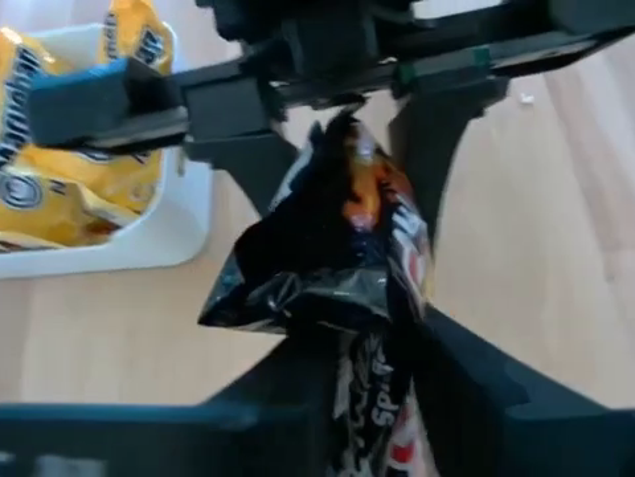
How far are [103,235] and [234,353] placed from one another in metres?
0.10

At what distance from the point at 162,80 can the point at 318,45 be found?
4.7cm

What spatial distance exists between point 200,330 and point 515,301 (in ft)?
0.64

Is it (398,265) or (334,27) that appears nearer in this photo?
(398,265)

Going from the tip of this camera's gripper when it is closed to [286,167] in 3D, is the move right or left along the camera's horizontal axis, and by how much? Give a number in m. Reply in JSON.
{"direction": "left", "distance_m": 0.023}

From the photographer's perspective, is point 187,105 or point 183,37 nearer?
point 187,105

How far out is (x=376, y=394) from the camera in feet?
0.29

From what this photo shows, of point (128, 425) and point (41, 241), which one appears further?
point (41, 241)

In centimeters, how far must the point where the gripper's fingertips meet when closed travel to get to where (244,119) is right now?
6.7

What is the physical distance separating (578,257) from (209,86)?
23.9cm

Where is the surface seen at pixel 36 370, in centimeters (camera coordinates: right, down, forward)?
(-18.2, 8.5, 28.0)

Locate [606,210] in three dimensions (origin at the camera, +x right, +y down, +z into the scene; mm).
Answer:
(184, -18, 264)

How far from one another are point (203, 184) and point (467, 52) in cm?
20.8

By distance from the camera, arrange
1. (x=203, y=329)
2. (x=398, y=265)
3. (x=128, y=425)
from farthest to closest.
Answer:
(x=203, y=329), (x=398, y=265), (x=128, y=425)

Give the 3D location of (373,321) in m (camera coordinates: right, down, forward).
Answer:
(0.011, 0.016, 0.084)

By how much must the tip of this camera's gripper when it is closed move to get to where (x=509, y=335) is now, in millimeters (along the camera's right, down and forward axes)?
(99, 37, 137)

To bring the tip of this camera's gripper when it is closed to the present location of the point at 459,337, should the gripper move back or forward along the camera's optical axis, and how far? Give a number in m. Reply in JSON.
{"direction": "back", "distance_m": 0.027}

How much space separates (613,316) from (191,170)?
0.27 m

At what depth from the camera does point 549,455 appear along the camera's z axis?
46 millimetres

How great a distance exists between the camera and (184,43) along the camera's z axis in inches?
14.13

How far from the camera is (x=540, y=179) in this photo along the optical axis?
0.909ft

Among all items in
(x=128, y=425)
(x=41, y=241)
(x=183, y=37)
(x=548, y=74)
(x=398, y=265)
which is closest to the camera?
(x=128, y=425)

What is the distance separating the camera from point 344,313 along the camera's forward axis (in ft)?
0.28

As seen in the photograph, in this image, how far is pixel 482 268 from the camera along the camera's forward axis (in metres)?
0.26

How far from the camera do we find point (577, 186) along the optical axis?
0.893 ft

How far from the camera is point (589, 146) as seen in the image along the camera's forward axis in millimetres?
281

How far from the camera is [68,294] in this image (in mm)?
296
